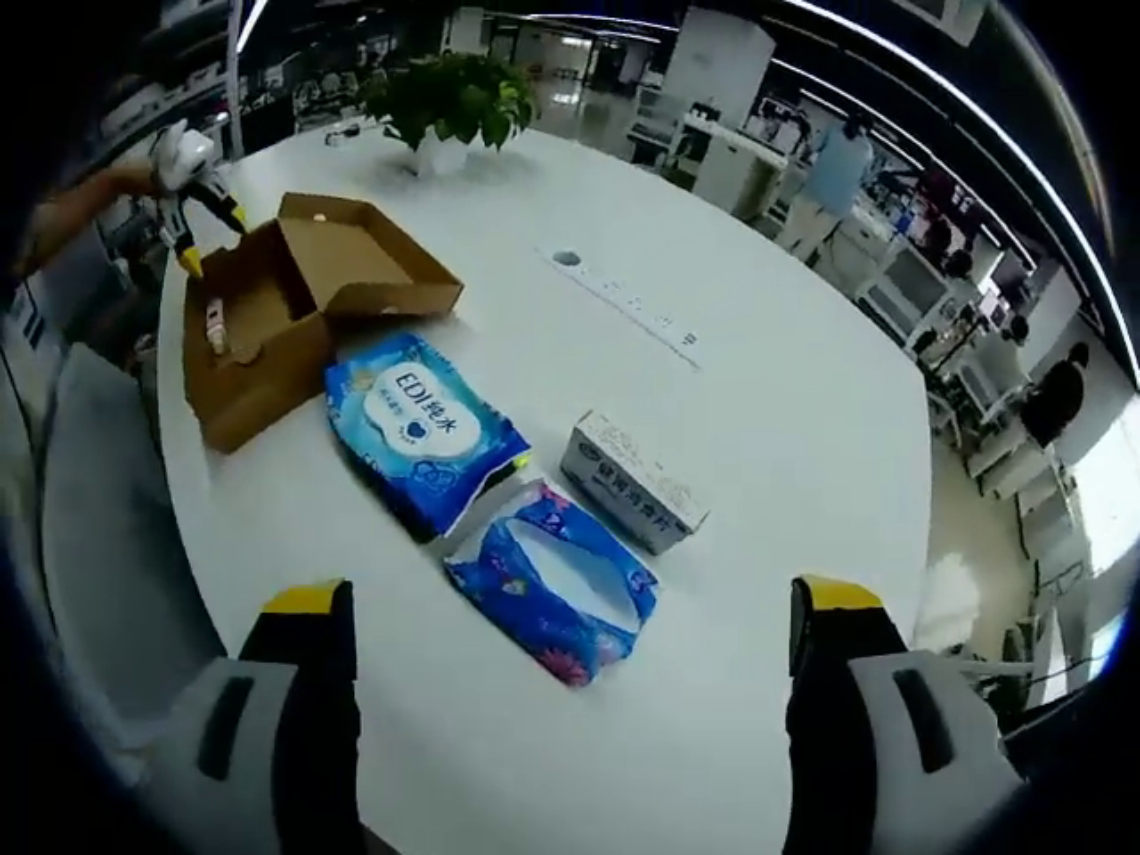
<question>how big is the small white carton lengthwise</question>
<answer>About 4.5 inches</answer>
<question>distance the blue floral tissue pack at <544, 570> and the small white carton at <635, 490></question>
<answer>About 3.5 inches</answer>
